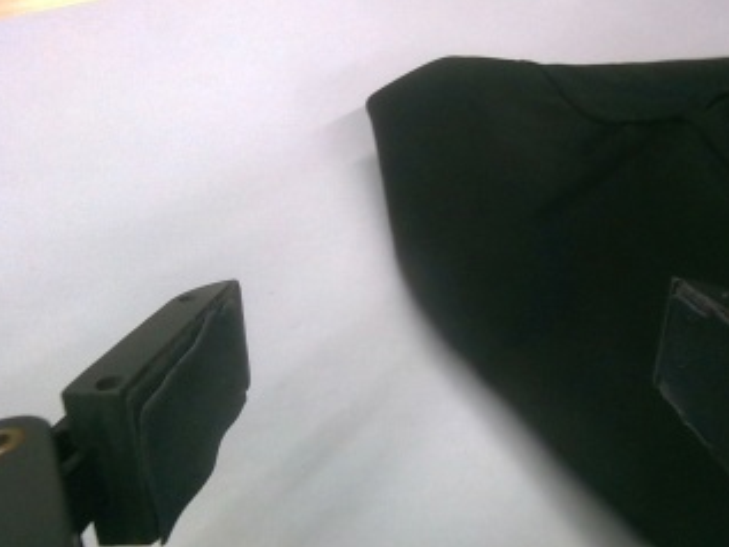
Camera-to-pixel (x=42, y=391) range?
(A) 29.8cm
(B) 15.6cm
B

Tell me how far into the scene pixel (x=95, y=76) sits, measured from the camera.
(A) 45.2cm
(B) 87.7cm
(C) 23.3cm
C

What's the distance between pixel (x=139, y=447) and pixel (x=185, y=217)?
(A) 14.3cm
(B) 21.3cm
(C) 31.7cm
A

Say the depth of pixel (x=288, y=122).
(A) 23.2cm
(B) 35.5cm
A

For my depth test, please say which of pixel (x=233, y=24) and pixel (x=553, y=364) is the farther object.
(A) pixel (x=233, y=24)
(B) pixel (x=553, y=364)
A

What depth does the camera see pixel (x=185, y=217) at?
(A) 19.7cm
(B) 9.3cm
A

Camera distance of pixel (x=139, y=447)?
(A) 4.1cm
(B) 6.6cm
B

